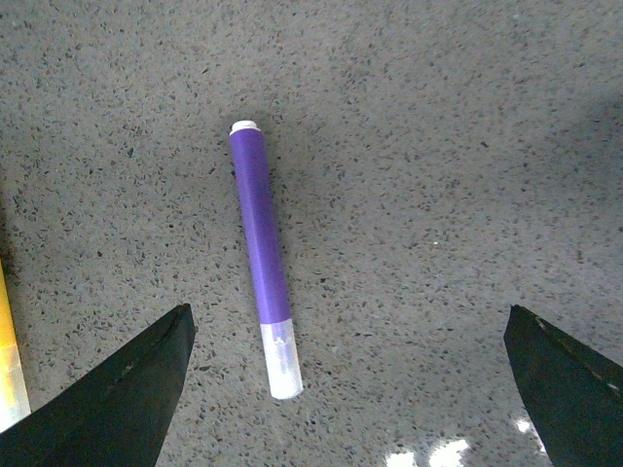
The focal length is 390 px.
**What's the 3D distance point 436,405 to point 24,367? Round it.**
0.20 m

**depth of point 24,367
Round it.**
0.18 m

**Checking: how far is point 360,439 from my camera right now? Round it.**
0.19 m

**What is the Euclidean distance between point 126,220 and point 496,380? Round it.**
0.20 m

